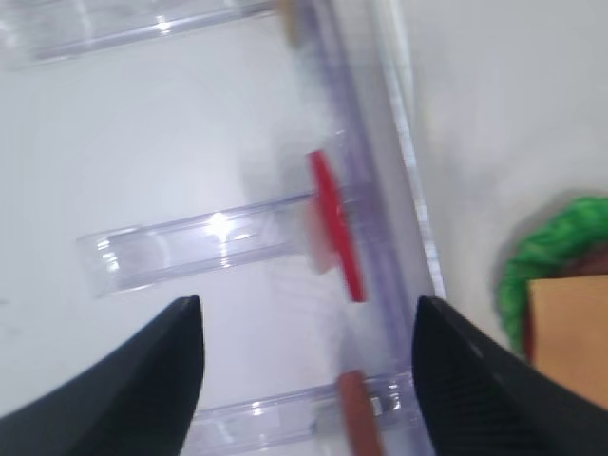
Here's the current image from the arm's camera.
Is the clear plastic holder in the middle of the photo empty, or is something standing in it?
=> A thin red piece is standing in it.
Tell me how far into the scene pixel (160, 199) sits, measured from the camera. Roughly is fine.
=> 28 cm
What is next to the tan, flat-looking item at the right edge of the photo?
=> A bright green, ruffled item is next to it.
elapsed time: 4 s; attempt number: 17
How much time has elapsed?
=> 4 seconds have elapsed.
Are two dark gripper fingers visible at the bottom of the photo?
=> Yes, two dark, rounded gripper fingers are visible at the bottom.
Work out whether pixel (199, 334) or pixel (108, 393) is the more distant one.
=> pixel (199, 334)
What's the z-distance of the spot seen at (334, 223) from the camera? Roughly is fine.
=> 23 cm
